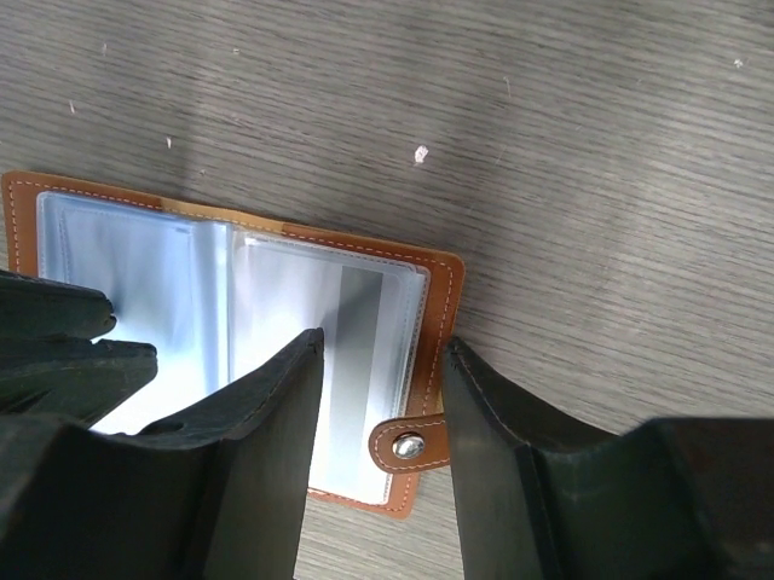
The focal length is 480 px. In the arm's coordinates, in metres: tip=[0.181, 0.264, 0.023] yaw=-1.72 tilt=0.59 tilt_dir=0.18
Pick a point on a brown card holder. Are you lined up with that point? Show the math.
Brown card holder: at (22, 186)
Where the gripper would land: (384, 338)
Error right in the image ≈ -0.127 m
Error up in the image ≈ 0.046 m
Image right, in the arm's axes = (cos(yaw), sin(yaw)) = (cos(-1.72), sin(-1.72)) = (-0.149, -0.989)
Image up, in the arm's axes = (-sin(yaw), cos(yaw)) = (0.989, -0.149)
Move = error right × image right + error up × image up = -0.127 × (-0.149, -0.989) + 0.046 × (0.989, -0.149) = (0.064, 0.119) m
New position = tip + move = (0.181, 0.264) + (0.064, 0.119) = (0.245, 0.383) m
Length of the move = √(0.064² + 0.119²) = 0.135 m
Lined up (within 0.02 m)? 0.135 ≥ 0.02, so no
